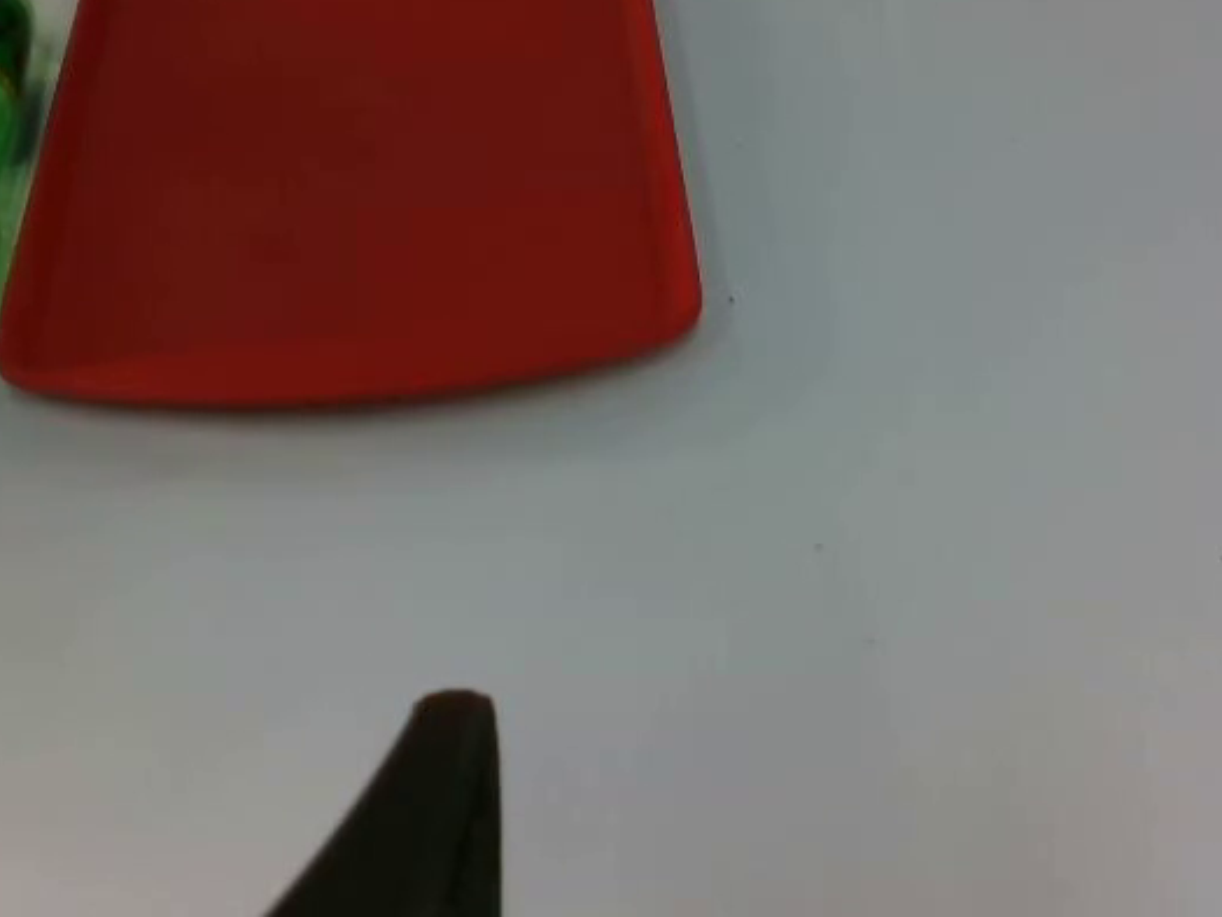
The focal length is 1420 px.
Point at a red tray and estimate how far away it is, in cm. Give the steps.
Location: (357, 159)
Edges: (46, 141), (660, 64)
Size in the image = sqrt((660 - 46)**2 + (141 - 64)**2) = 619 px
True size ~ 25.5 cm
Depth = focal length * true size / size in the image = 1420 * 25.5 / 619 = 58.5 cm
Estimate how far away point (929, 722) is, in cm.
41.6
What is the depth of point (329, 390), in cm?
48.1
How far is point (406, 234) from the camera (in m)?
0.553
